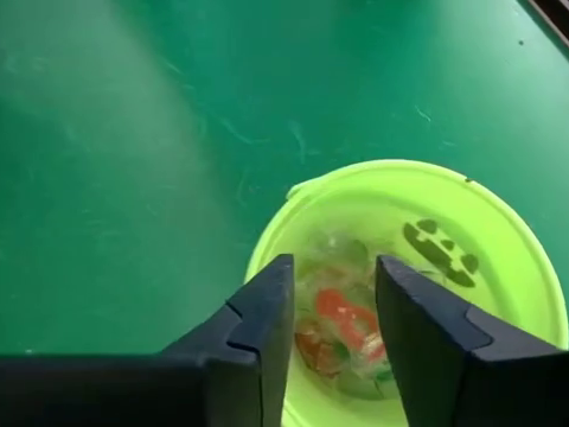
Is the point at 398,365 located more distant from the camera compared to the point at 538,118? No
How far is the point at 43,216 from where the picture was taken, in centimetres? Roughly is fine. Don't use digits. Thirty-three centimetres
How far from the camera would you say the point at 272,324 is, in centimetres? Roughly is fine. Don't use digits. Seven centimetres
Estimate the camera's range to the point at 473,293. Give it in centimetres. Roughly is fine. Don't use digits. Twenty-four centimetres
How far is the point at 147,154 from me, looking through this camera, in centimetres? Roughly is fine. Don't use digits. Thirty-four centimetres
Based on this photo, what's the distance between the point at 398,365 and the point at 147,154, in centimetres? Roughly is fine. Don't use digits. Thirty-one centimetres
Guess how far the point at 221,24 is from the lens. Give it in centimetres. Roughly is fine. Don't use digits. Thirty-eight centimetres
